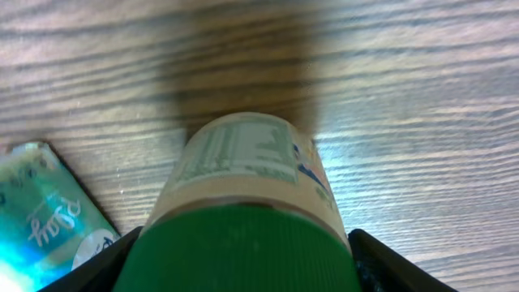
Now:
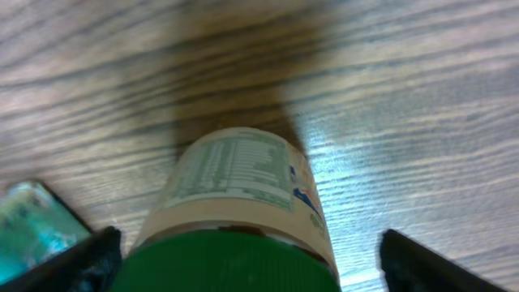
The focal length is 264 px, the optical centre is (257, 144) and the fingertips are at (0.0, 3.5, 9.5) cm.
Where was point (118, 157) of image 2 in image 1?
[136, 124]
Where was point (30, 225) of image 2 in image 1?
[36, 186]
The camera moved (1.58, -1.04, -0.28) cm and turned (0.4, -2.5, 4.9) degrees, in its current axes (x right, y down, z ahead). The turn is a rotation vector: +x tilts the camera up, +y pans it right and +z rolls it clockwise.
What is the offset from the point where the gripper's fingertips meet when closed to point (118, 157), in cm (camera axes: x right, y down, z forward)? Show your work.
Same point in image 1: (136, 124)
Lens distortion: small
Without the rotation = (136, 124) rotated by (-0.4, 2.5, -4.9) degrees = (149, 136)
Disparity in x = 149 − 118 = 31 px
Pixels from centre = 149 − 257 = -108 px
Depth = (focal length × move right − pixels from centre × move ahead) / disparity = (264 × 1.58 − (-108) × (-0.28)) / 31 = (417.12 − 30.24) / 31 = 386.88 / 31 = 12.5 cm
Right of the camera = (x − centre x) × depth / focal length = (118 − 257) × 12.5 / 264 = -6.6 cm
Down from the camera = (y − centre y) × depth / focal length = (157 − 144) × 12.5 / 264 = 0.6 cm
Offset = (right, down, depth) − fingertips = (-6.6, 0.6, 12.5) − (0.0, 3.5, 9.5) = (-6.6, -2.9, 3.0) cm
Between the fingers? no
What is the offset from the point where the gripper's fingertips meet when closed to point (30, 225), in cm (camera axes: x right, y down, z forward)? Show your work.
Same point in image 1: (36, 186)
Lens distortion: small
Without the rotation = (36, 186) rotated by (-0.4, 2.5, -4.9) degrees = (59, 204)
Disparity in x = 59 − 30 = 29 px
Pixels from centre = 59 − 257 = -198 px
Depth = (focal length × move right − pixels from centre × move ahead) / disparity = (264 × 1.58 − (-198) × (-0.28)) / 29 = (417.12 − 55.44) / 29 = 361.68 / 29 = 12.5 cm
Right of the camera ≈ -10.9 cm
Down from the camera ≈ 3.9 cm
Offset = (right, down, depth) − fingertips = (-10.9, 3.9, 12.5) − (0.0, 3.5, 9.5) = (-10.9, 0.4, 3.0) cm
Between the fingers? no
